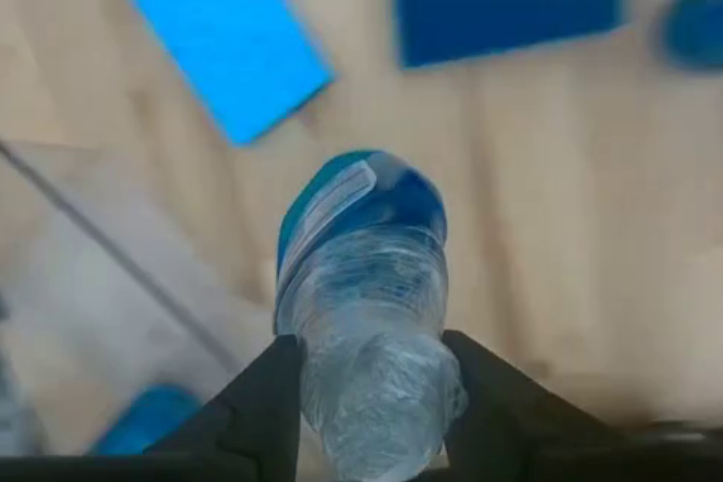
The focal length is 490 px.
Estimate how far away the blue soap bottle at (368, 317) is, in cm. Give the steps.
True size ~ 4.1 cm
Endpoints: (273, 328), (446, 309)
Size in the image = sqrt((446 - 273)**2 + (328 - 309)**2) = 174 px
Depth = focal length * true size / size in the image = 490 * 4.1 / 174 = 11.5 cm
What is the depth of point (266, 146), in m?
0.274
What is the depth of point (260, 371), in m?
0.083
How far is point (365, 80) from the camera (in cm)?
25.9
